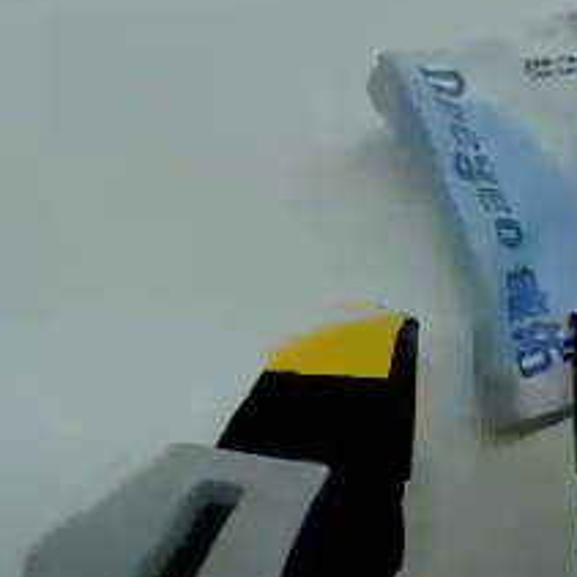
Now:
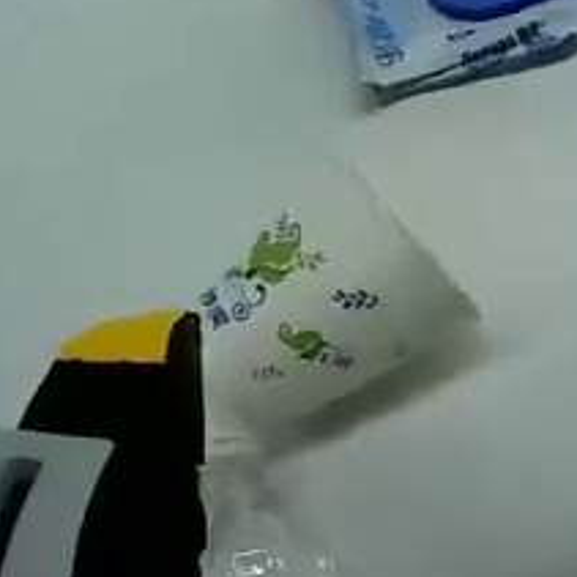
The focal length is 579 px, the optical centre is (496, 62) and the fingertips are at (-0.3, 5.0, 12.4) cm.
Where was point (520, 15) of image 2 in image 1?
out of view
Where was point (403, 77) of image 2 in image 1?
[565, 400]
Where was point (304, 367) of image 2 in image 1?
out of view
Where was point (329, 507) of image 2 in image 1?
out of view
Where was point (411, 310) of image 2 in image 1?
out of view
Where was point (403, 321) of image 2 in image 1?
out of view
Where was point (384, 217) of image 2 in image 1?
out of view
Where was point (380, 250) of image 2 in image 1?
out of view
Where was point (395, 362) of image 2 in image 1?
out of view
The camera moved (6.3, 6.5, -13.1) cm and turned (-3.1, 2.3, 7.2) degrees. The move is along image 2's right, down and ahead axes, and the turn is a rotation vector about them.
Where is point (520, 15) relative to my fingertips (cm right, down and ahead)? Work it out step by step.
Match in image 1: out of view, so can't triangulate
Estimated depth ≈ 28.5 cm
Right of the camera = (x − centre x) × depth ÷ focal length = (520 − 496) × 28.5 ÷ 579 = 1.2 cm
Down from the camera = (y − centre y) × depth ÷ focal length = (15 − 62) × 28.5 ÷ 579 = -2.3 cm
From the fingertips = (right, down, depth) − fingertips = (1.2, -2.3, 28.5) − (-0.3, 5.0, 12.4) = (1.5, -7.3, 16.1) cm
If I closed now, would that point be between the fingertips? no
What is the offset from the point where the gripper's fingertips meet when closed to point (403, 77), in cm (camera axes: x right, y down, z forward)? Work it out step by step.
Match in image 1: (565, 400)
Lens distortion: too large to triangulate
Estimated depth ≈ 25.5 cm
Right of the camera = (x − centre x) × depth ÷ focal length = (403 − 496) × 25.5 ÷ 579 = -4.1 cm
Down from the camera = (y − centre y) × depth ÷ focal length = (77 − 62) × 25.5 ÷ 579 = 0.7 cm
From the fingertips = (right, down, depth) − fingertips = (-4.1, 0.7, 25.5) − (-0.3, 5.0, 12.4) = (-3.8, -4.3, 13.1) cm
If I closed now, would that point be between the fingertips? no
